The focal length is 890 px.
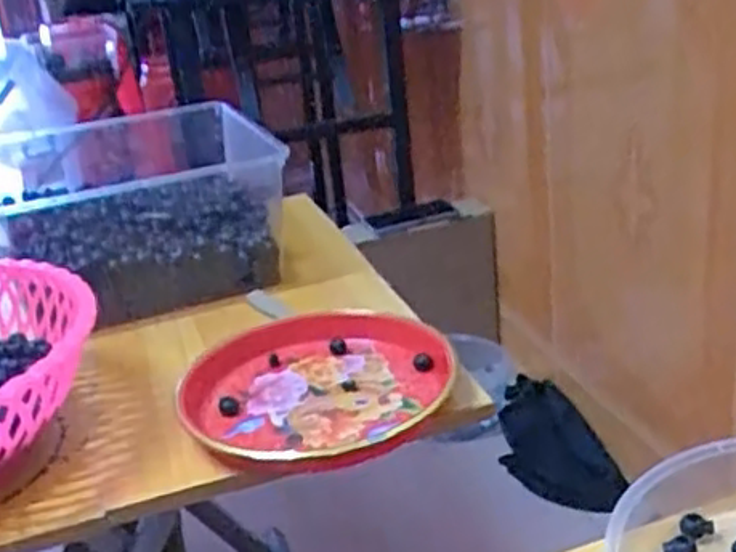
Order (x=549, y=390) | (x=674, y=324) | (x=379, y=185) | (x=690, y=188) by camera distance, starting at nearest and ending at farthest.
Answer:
(x=690, y=188)
(x=674, y=324)
(x=549, y=390)
(x=379, y=185)

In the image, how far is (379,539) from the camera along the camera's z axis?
1.320m

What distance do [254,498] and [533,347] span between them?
718mm

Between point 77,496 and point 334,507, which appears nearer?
point 77,496

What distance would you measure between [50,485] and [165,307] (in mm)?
294

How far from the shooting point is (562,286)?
145.9 cm

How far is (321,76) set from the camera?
222.2 centimetres

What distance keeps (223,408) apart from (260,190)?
382 millimetres

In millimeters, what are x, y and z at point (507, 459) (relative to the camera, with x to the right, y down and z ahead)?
(231, 304, 1460)

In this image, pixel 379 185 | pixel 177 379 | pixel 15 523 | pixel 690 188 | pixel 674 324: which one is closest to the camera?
pixel 15 523

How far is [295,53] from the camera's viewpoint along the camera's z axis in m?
2.173

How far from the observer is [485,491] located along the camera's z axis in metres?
1.402

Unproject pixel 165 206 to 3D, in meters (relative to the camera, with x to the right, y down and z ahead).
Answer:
(-0.215, -0.074, 0.960)

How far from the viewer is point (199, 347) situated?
0.798 metres

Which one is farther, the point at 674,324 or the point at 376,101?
the point at 376,101

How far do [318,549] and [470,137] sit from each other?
882mm

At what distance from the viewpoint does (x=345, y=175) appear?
2353 millimetres

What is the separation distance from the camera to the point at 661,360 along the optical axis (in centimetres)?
141.6

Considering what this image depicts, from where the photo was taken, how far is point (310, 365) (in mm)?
778

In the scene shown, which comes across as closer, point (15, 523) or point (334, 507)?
point (15, 523)

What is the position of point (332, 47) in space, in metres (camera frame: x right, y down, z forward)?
(-0.084, -0.545, 2.128)

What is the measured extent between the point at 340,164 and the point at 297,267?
4.381ft

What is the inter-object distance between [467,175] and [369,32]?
50.8 cm
